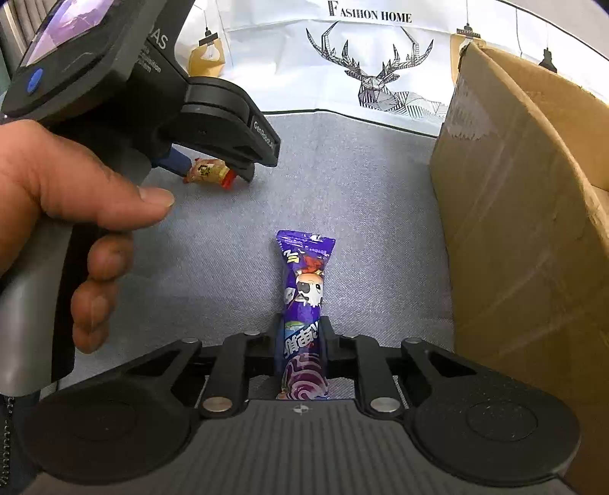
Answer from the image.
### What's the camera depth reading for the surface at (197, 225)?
I'd say 20.6 centimetres.

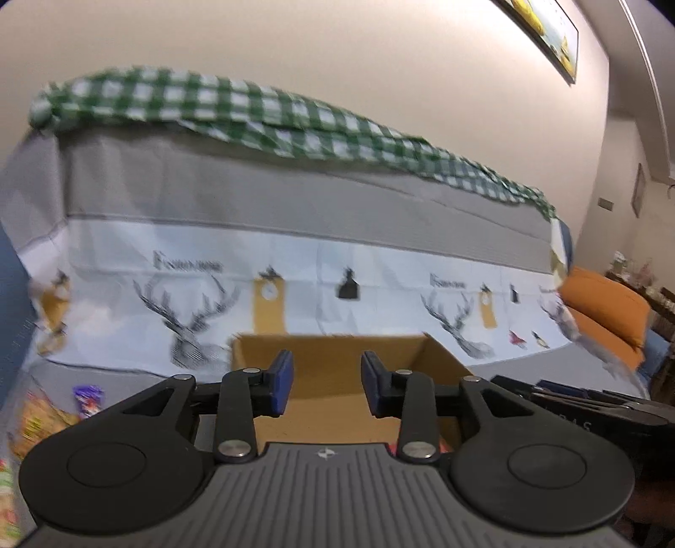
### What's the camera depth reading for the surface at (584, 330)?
I'd say 88.4 centimetres.

